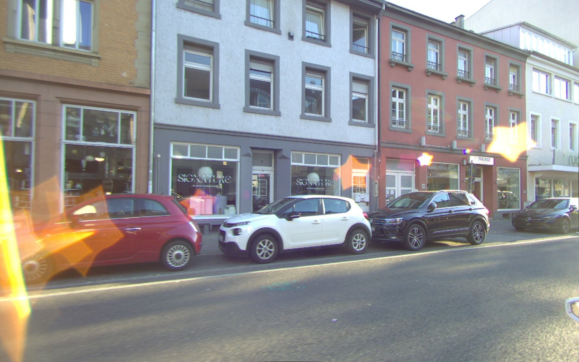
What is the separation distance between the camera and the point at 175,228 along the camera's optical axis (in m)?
5.89

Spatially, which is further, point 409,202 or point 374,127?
point 374,127

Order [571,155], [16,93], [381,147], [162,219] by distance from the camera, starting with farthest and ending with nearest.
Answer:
1. [571,155]
2. [381,147]
3. [16,93]
4. [162,219]

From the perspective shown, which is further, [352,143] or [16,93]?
[352,143]

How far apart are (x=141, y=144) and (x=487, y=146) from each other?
17.9 meters

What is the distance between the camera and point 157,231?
18.8 ft

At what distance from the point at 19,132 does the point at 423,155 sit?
617 inches

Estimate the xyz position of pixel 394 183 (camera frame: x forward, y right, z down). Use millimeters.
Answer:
(14440, 5013, 29)

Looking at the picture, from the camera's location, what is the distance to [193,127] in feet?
32.9

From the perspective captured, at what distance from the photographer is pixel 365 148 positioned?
13.3 metres

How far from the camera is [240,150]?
35.3 feet

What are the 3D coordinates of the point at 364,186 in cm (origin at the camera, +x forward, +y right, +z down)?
(1344, 330, 13)

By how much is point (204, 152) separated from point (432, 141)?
11317 millimetres

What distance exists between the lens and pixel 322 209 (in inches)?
282

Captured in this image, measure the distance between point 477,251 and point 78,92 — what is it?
1186 centimetres

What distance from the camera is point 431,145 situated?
1507cm

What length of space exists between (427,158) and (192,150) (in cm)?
1130

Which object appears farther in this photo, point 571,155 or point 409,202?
point 571,155

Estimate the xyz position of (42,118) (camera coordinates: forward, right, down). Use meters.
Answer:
(8.30, -6.97, -1.75)

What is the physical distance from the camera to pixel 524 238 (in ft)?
32.2

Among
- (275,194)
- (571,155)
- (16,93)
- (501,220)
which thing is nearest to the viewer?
(16,93)

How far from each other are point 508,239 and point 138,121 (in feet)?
41.4

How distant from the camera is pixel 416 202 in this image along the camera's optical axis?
10.6 m
